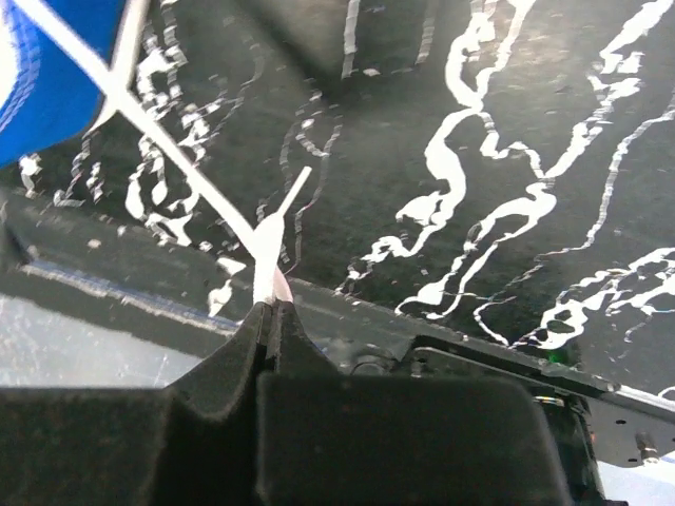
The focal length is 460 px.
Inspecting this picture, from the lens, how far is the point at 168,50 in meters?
0.190

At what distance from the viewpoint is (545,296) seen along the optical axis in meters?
0.261

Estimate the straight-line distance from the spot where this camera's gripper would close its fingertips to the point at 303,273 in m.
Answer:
0.127

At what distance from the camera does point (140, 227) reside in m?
0.268

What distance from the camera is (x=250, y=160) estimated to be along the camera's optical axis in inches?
8.84

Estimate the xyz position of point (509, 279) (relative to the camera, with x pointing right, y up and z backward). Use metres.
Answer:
(0.092, -0.015, -0.256)

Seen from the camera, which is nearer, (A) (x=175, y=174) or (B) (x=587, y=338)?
(A) (x=175, y=174)

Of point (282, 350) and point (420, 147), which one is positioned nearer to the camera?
point (282, 350)

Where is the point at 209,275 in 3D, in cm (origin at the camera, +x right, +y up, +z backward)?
(-8.3, -1.5, -28.9)

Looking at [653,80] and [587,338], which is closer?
[653,80]

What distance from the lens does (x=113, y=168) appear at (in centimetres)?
23.9

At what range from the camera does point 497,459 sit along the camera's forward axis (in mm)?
32

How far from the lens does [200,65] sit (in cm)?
19.4

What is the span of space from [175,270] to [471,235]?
0.182m

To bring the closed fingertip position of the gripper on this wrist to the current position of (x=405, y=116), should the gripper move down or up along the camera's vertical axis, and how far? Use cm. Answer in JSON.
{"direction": "up", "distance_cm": 7.7}

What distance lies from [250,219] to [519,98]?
0.467 ft

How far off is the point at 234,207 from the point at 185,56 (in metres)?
0.081

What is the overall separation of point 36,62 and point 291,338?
122 mm

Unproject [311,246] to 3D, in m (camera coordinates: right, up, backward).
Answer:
(-0.015, 0.004, -0.258)

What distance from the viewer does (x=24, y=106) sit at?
0.490ft

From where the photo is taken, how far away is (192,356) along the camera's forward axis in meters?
0.359

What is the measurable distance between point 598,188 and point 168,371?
0.339m

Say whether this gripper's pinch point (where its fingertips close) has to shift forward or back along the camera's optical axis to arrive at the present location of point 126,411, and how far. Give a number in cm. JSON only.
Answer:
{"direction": "back", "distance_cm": 11.6}

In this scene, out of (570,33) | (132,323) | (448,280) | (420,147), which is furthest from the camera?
(132,323)

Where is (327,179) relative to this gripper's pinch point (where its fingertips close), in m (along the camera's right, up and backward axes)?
(0.016, 0.055, -0.078)

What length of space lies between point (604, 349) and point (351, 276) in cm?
15.7

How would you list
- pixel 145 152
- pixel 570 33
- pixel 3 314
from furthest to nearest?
pixel 3 314 > pixel 145 152 > pixel 570 33
